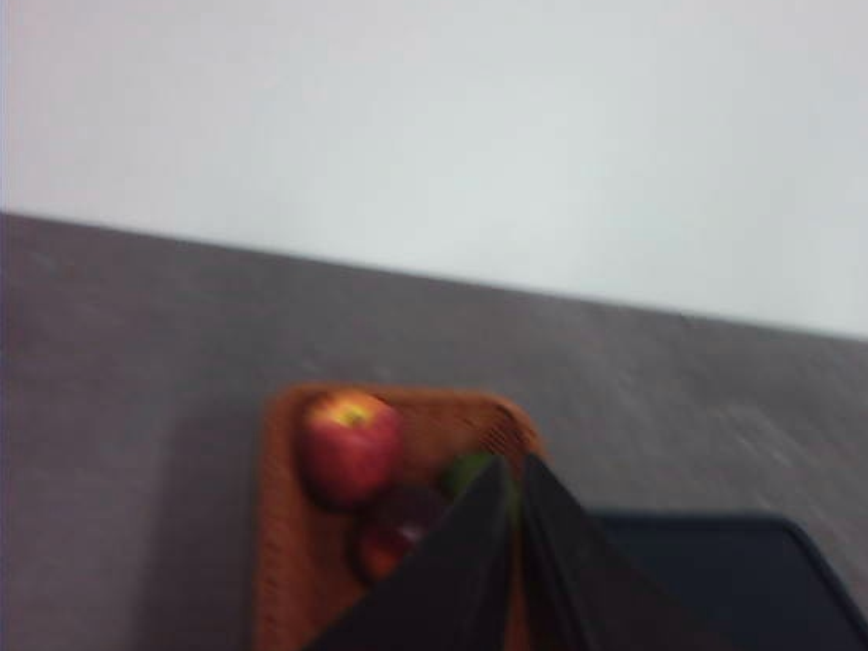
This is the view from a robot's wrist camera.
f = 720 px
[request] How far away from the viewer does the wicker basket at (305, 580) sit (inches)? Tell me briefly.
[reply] Seen from the camera, the wicker basket at (305, 580) lies at a depth of 17.0 inches.
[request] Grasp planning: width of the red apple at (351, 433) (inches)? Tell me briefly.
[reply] The true width of the red apple at (351, 433) is 2.6 inches.
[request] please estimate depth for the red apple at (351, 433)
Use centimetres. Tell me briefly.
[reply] The red apple at (351, 433) sits 46.6 centimetres from the camera.
